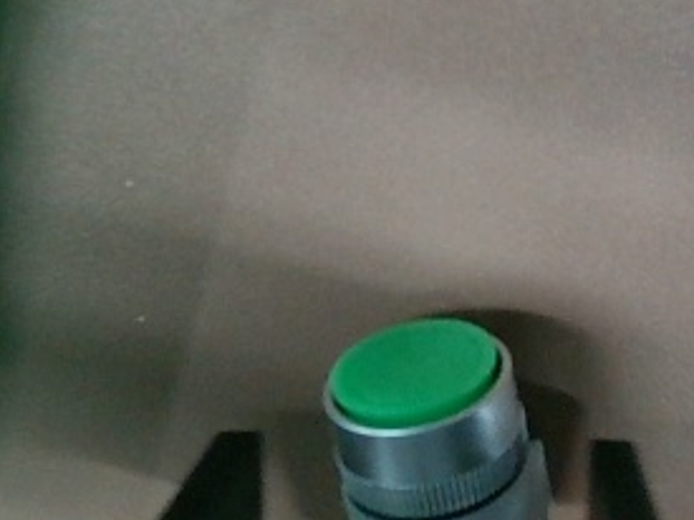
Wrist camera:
> So how far away from us is the green-capped button located at (420, 425) in this picture?
A. 26.5cm
B. 13.5cm
B
> what depth is the spot at pixel (402, 435) at
A. 13.5cm
B. 7.8cm
A
> What's the distance to the spot at pixel (367, 453) from the camera position?
A. 13.8cm
B. 33.8cm
C. 21.6cm
A
> please estimate depth for the spot at pixel (440, 122)
A. 48.7cm
B. 7.6cm
C. 14.1cm
D. 26.3cm
C
> Straight-line distance, the spot at pixel (117, 92) to the green-capped button located at (420, 425)?
A. 13.5cm
B. 6.5cm
B
> which is nearer, the spot at pixel (74, 417) or the spot at pixel (218, 41)
A. the spot at pixel (218, 41)
B. the spot at pixel (74, 417)
A
> Tell me the distance from the camera to the spot at pixel (117, 92).
A. 14.6cm
B. 25.8cm
A
> distance from camera to the spot at pixel (309, 74)?
A. 9.1cm
B. 5.9cm
C. 14.1cm
C
